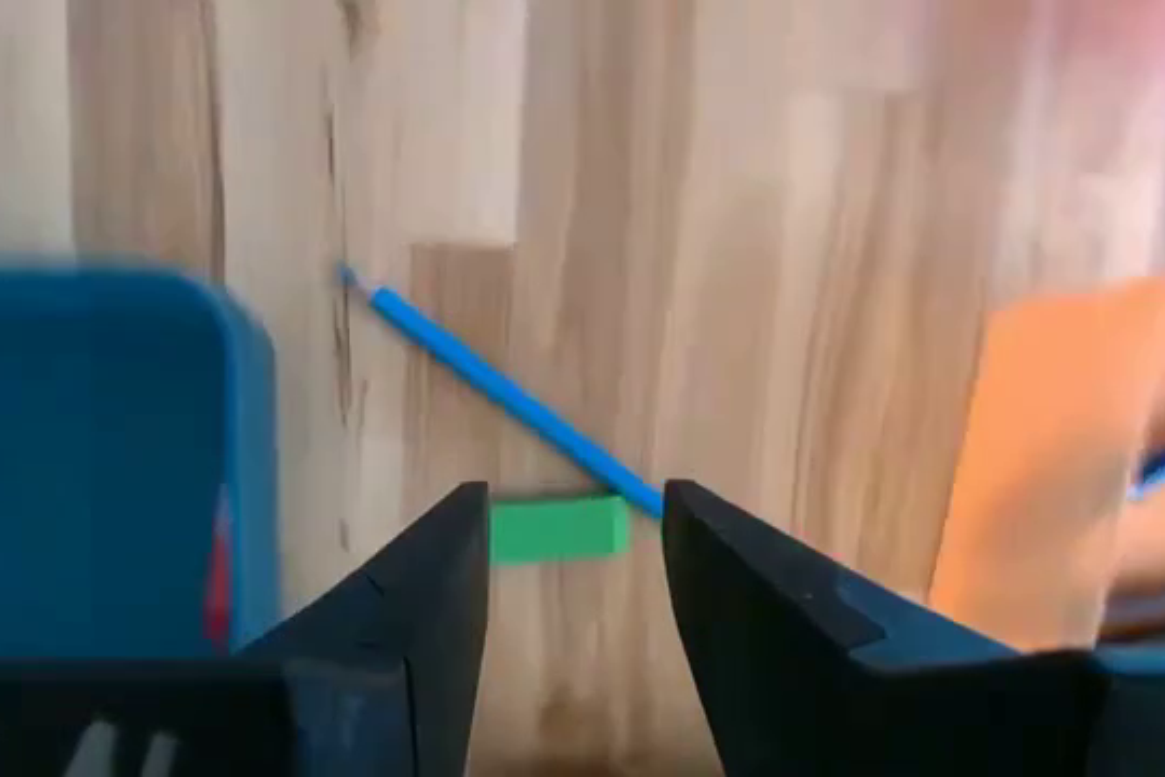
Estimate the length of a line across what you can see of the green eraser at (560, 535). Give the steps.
True span ≈ 2.1 cm
Edge pixels: (558, 496), (562, 559)
Apparent span = √((562 - 558)² + (559 - 496)²) = 63 px
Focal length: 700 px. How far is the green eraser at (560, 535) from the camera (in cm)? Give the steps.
Distance from the camera = focal length × true span / apparent span = 700 × 2.1 / 63 = 23.3 cm
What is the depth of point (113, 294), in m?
0.201
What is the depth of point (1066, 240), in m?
0.243
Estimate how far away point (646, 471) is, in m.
0.237
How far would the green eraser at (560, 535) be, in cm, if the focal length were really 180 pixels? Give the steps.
Distance from the camera = focal length × true span / apparent span = 180 × 2.1 / 63 = 6.0 cm
